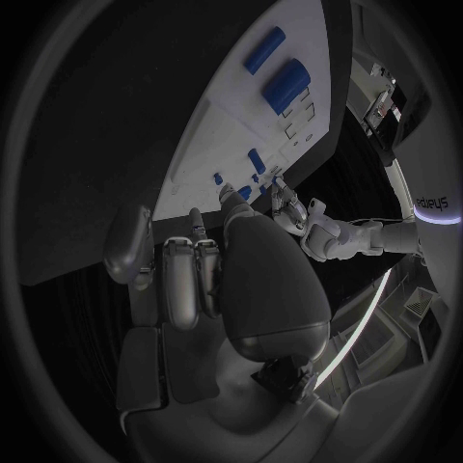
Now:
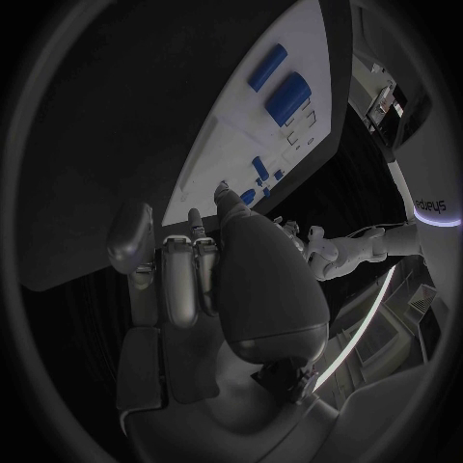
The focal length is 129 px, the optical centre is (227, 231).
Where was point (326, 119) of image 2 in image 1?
[325, 114]
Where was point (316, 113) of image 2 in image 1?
[315, 106]
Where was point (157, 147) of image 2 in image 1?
[146, 131]
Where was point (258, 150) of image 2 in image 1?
[255, 142]
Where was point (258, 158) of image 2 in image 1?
[254, 151]
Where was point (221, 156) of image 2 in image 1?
[214, 144]
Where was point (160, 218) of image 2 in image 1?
[150, 212]
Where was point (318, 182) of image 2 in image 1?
[315, 184]
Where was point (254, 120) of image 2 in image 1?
[250, 107]
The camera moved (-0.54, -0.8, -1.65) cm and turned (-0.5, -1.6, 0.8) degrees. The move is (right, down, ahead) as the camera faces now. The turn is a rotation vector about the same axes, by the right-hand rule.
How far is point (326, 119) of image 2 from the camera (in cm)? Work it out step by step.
Match in image 1: (325, 114)
Lens distortion: too large to triangulate
Depth ≈ 22.1 cm
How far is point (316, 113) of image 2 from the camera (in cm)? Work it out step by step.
Match in image 1: (315, 106)
Lens distortion: too large to triangulate
Depth ≈ 18.8 cm
